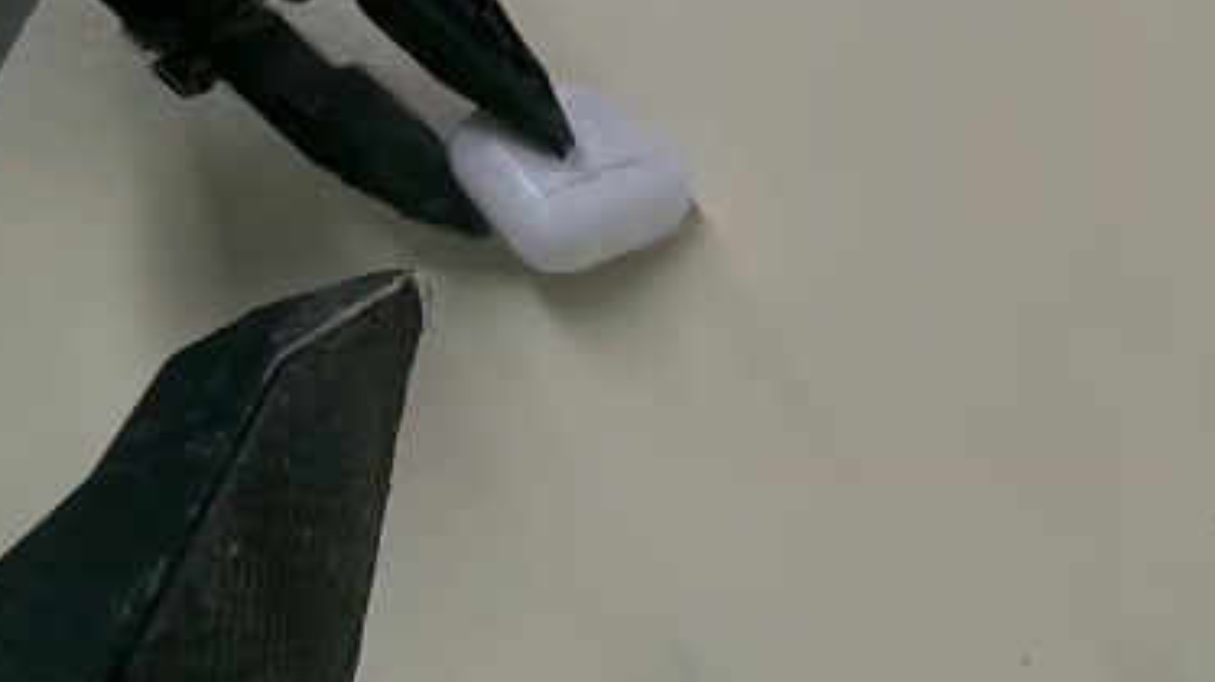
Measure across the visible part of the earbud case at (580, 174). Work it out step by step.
True size ≈ 4.2 cm
Edge pixels: (482, 211), (661, 144)
Size in the image = √((661 − 482)² + (211 − 144)²) = 191 px
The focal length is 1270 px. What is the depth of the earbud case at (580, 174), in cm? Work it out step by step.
Depth = focal length × true size / size in the image = 1270 × 4.2 / 191 = 27.9 cm
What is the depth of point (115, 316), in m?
0.279
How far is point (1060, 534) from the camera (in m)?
0.240
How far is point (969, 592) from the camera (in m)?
0.233
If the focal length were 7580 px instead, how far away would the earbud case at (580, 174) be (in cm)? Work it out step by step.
Depth = focal length × true size / size in the image = 7580 × 4.2 / 191 = 166.7 cm
